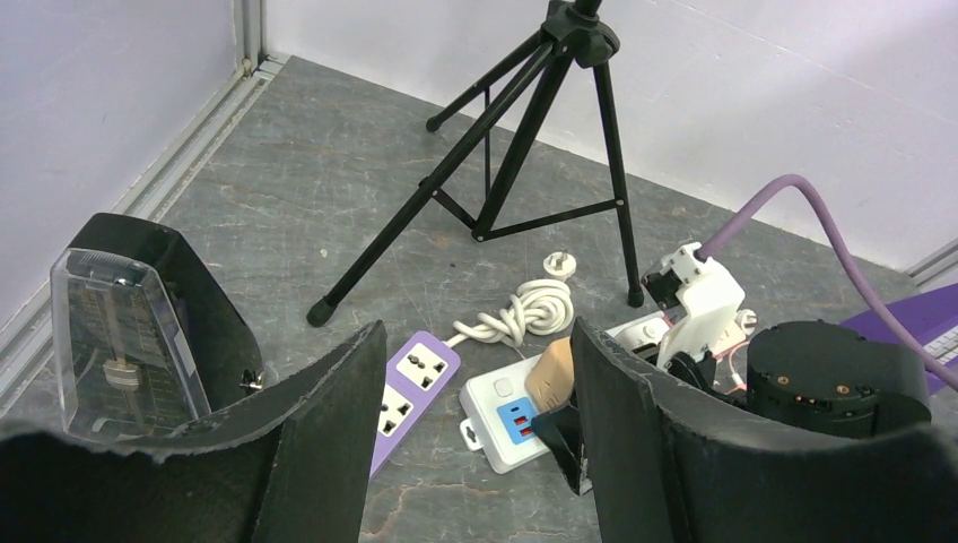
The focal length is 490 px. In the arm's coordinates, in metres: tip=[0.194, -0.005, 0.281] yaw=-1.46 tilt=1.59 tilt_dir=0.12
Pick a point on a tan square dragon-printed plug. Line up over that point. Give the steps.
Tan square dragon-printed plug: pixel (550, 371)
Where the gripper would land: (363, 539)
Offset right in the image ≈ 0.126 m
Offset up in the image ≈ 0.120 m
Image right, in the arm's axes = (cos(yaw), sin(yaw)) = (cos(-1.46), sin(-1.46)) = (0.111, -0.994)
Image up, in the arm's axes = (-sin(yaw), cos(yaw)) = (0.994, 0.111)
Move = offset right × image right + offset up × image up = 0.126 × (0.111, -0.994) + 0.120 × (0.994, 0.111) = (0.133, -0.112) m
New position = tip + move = (0.194, -0.005) + (0.133, -0.112) = (0.327, -0.117) m
Length of the move = √(0.133² + (-0.112)²) = 0.174 m
Lined up to begin with (within 0.02 m)? 0.174 ≥ 0.02, so no
